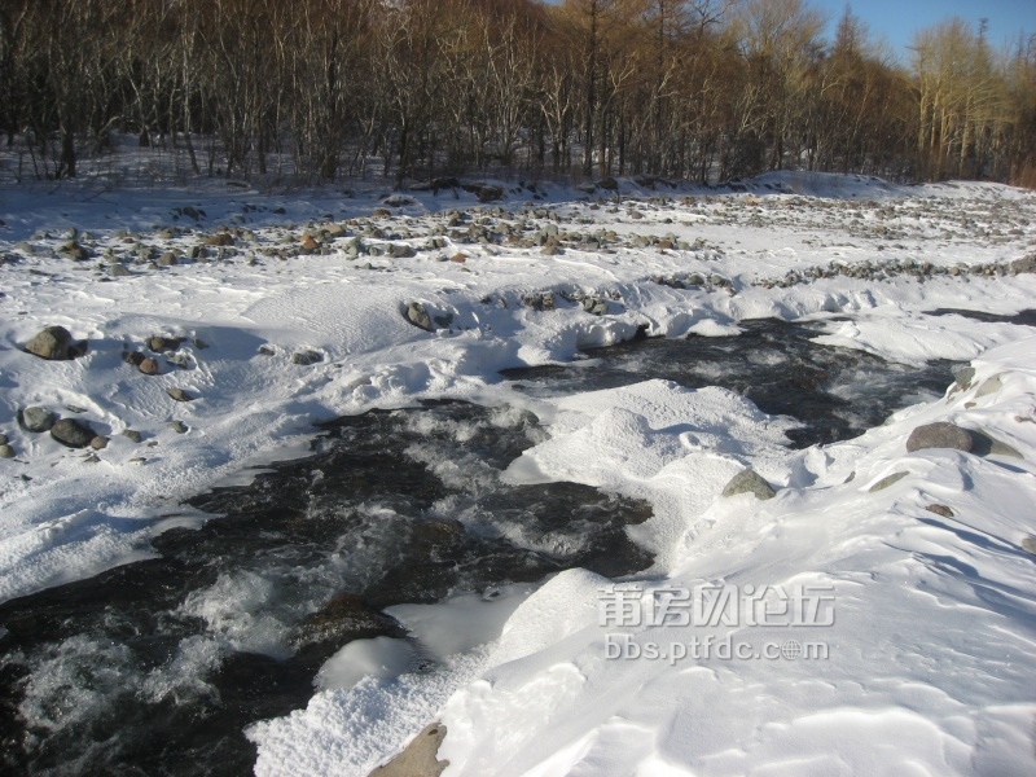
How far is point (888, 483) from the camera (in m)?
3.477
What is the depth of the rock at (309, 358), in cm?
586.7
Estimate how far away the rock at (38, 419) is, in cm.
452.3
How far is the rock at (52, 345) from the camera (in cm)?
502.3
